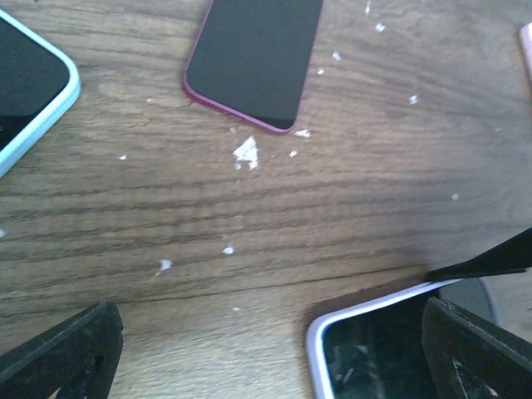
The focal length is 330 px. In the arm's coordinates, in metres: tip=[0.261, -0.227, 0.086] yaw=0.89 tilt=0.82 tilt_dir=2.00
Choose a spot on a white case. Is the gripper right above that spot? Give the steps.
White case: at (12, 153)
Spot straight below the gripper: (206, 310)
Offset right in the picture ≈ -0.088 m
Offset up in the picture ≈ 0.064 m
Picture right, in the arm's axes = (cos(yaw), sin(yaw)) = (cos(0.89), sin(0.89)) = (0.629, 0.777)
Picture up, in the arm's axes = (-sin(yaw), cos(yaw)) = (-0.777, 0.629)
Move = offset right × picture right + offset up × picture up = -0.088 × (0.629, 0.777) + 0.064 × (-0.777, 0.629) = (-0.105, -0.028) m
New position = tip + move = (0.261, -0.227) + (-0.105, -0.028) = (0.156, -0.255) m
Length of the move = √((-0.105)² + (-0.028)²) = 0.109 m
Lined up (within 0.02 m)? 0.109 ≥ 0.02, so no
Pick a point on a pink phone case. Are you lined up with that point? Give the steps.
Pink phone case: at (189, 91)
Spot straight below the gripper: (206, 310)
Offset right in the picture ≈ -0.018 m
Offset up in the picture ≈ 0.116 m
Picture right, in the arm's axes = (cos(yaw), sin(yaw)) = (cos(0.89), sin(0.89)) = (0.629, 0.777)
Picture up, in the arm's axes = (-sin(yaw), cos(yaw)) = (-0.777, 0.629)
Move = offset right × picture right + offset up × picture up = -0.018 × (0.629, 0.777) + 0.116 × (-0.777, 0.629) = (-0.101, 0.059) m
New position = tip + move = (0.261, -0.227) + (-0.101, 0.059) = (0.160, -0.168) m
Length of the move = √((-0.101)² + 0.059²) = 0.117 m
Lined up (within 0.02 m)? 0.117 ≥ 0.02, so no
